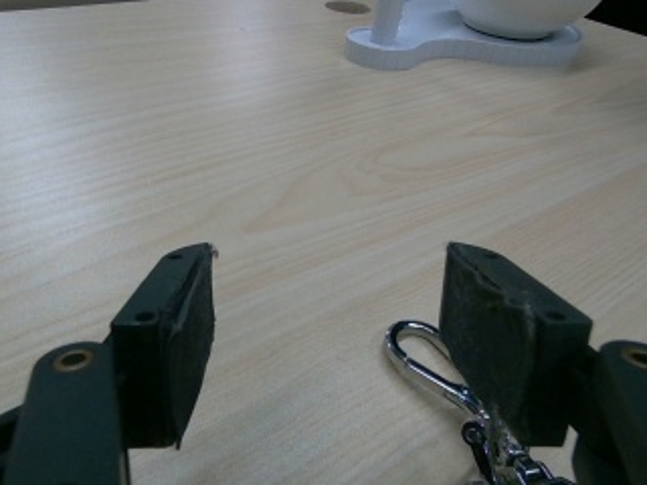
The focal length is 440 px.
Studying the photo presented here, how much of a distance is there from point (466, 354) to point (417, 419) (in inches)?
1.85

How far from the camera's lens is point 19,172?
193 mm

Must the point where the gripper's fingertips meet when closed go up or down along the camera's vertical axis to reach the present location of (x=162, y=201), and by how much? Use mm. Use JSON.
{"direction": "up", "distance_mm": 26}

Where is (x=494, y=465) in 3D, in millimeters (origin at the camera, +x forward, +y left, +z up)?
(99, -37, -49)

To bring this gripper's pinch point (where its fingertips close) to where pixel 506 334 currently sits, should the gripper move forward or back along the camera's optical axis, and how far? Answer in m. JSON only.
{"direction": "back", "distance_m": 0.036}

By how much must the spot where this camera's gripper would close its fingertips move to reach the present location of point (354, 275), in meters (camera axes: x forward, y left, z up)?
(0.058, -0.010, -0.005)

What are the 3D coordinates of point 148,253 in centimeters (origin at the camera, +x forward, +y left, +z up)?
(16.7, 6.8, -0.4)

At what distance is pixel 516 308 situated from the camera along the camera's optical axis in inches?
2.99

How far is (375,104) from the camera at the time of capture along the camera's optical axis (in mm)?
291

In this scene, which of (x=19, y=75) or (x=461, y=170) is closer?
(x=461, y=170)

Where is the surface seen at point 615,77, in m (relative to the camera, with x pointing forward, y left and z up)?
(0.381, -0.243, 0.138)

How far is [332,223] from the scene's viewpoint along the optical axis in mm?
194

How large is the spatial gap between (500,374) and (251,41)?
0.347 m

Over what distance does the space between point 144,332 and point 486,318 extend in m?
0.061

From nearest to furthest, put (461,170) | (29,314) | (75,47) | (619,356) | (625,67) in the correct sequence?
1. (619,356)
2. (29,314)
3. (461,170)
4. (75,47)
5. (625,67)

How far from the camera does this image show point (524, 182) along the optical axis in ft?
0.784

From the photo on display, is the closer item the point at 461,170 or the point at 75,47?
the point at 461,170

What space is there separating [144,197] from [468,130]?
0.195 m

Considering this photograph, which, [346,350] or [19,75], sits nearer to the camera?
[346,350]

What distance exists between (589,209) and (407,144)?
0.320 ft

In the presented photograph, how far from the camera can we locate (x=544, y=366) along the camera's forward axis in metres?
0.071

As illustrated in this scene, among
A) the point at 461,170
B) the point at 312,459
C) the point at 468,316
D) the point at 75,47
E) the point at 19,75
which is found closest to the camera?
the point at 468,316

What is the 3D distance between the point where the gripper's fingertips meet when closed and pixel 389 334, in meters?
0.047

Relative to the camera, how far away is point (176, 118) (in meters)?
0.248

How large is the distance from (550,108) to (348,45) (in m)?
0.154

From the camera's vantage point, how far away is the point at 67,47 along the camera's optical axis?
0.308m

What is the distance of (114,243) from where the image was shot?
168 millimetres
